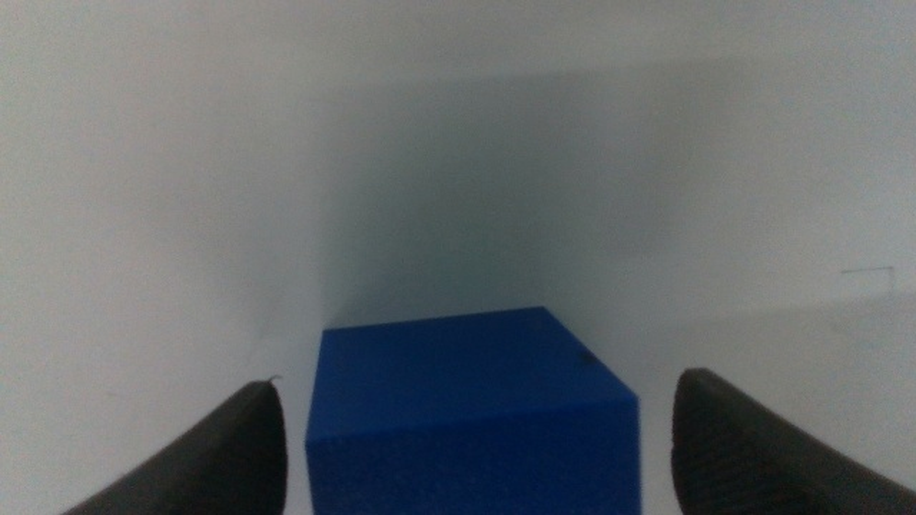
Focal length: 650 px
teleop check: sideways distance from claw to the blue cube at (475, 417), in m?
The lateral shift required before the jaws line up with the blue cube at (475, 417) is 0.002 m to the left.

